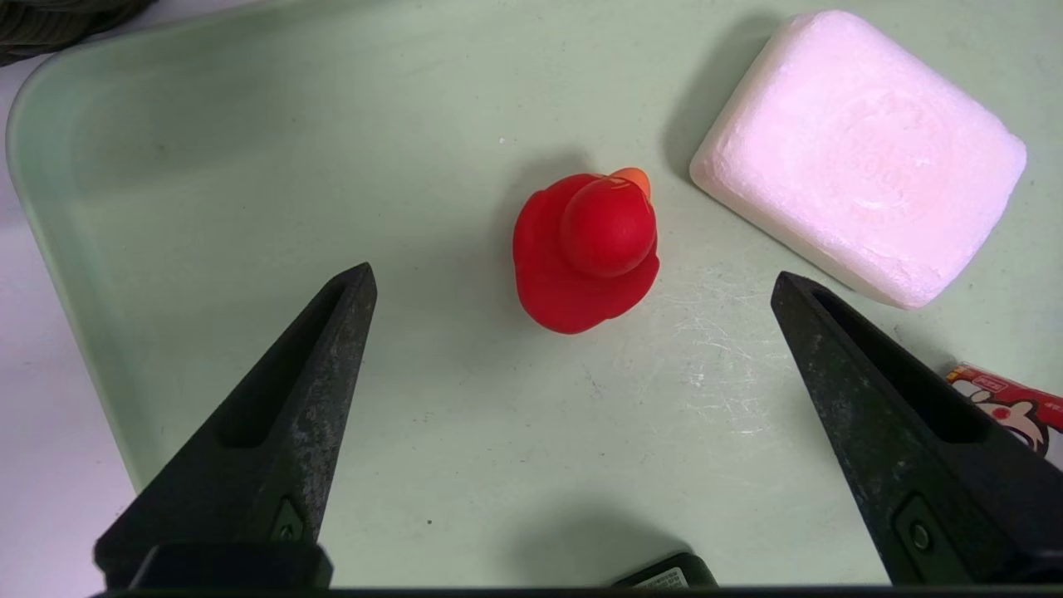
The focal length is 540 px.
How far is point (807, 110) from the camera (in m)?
0.152
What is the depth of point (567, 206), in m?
0.147
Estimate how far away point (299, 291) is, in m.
0.183
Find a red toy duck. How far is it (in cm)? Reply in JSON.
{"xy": [586, 254], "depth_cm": 14.6}
